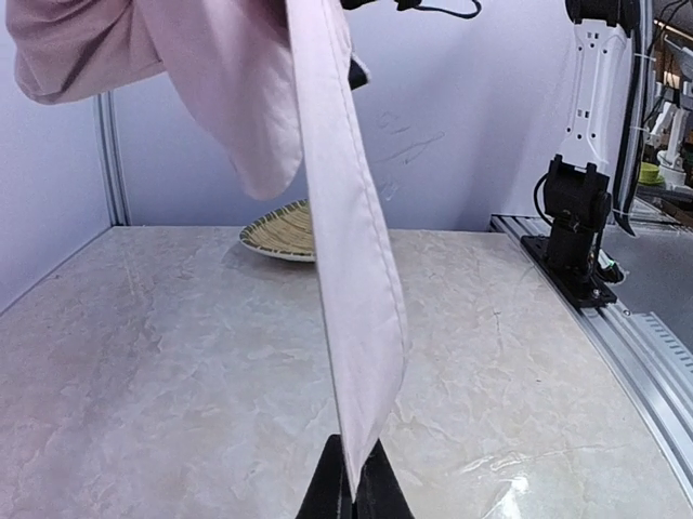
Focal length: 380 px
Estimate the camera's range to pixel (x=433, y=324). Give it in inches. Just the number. 14.9
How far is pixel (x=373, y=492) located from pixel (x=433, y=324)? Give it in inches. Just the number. 12.7
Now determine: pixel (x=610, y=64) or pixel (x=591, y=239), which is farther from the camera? pixel (x=591, y=239)
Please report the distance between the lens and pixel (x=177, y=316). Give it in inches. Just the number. 15.0
